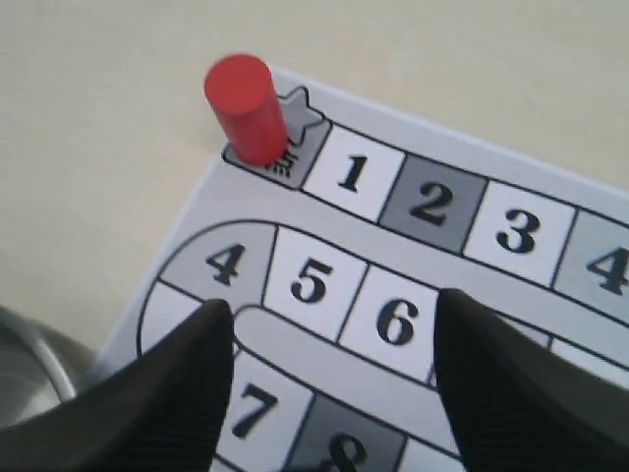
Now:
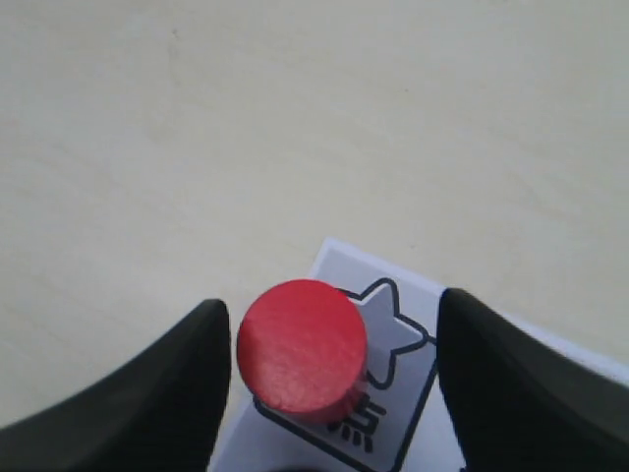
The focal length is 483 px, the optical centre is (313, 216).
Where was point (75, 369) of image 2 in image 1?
[110, 147]
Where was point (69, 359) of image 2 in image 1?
[105, 142]
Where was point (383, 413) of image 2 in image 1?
[296, 159]
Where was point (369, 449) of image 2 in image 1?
[288, 177]
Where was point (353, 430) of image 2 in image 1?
[279, 168]
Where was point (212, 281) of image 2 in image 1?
[192, 95]
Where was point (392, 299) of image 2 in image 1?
[305, 98]
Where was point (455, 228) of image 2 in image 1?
[347, 56]
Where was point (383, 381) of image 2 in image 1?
[297, 142]
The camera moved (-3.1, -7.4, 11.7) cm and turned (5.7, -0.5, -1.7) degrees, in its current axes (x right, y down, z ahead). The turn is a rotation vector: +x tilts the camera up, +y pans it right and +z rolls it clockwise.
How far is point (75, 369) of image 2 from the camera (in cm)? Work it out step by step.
Same point in image 1: (110, 147)
Lens distortion: small
Without the rotation = (110, 147) rotated by (-5.7, 0.5, 1.7) degrees = (118, 190)
Parallax in y = 190 - 369 = -179 px
Pixels from centre = 190 - 216 = -26 px
Depth = (focal length * move down - pixels from centre * move ahead) / parallax = (483 * (-7.4) - (-26) * 11.7) / (-179) = (-3574.2 - (-304.2)) / (-179) = -3270 / (-179) = 18.3 cm
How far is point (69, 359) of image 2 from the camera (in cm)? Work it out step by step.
Same point in image 1: (105, 142)
Lens distortion: small
Without the rotation = (105, 142) rotated by (-5.7, 0.5, 1.7) degrees = (114, 185)
Parallax in y = 185 - 359 = -174 px
Pixels from centre = 185 - 216 = -31 px
Depth = (focal length * move down - pixels from centre * move ahead) / parallax = (483 * (-7.4) - (-31) * 11.7) / (-174) = (-3574.2 - (-362.7)) / (-174) = -3211.5 / (-174) = 18.5 cm
